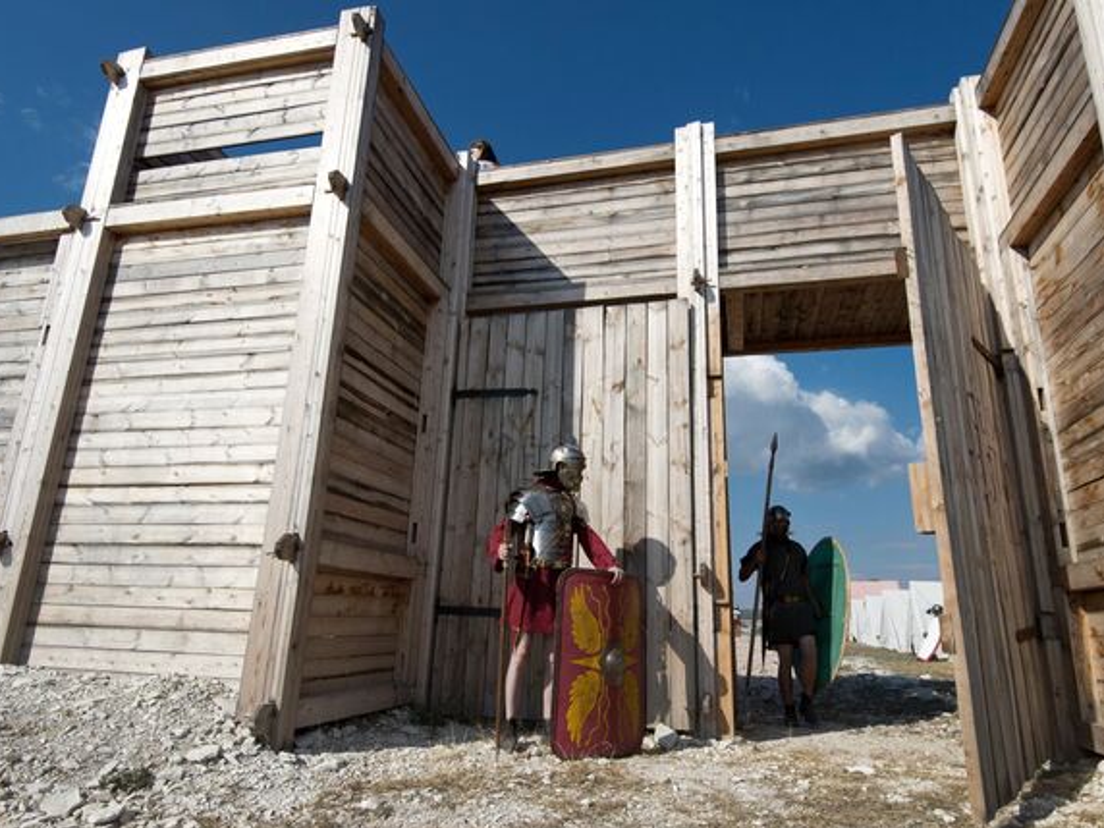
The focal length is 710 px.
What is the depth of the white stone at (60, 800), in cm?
297.1
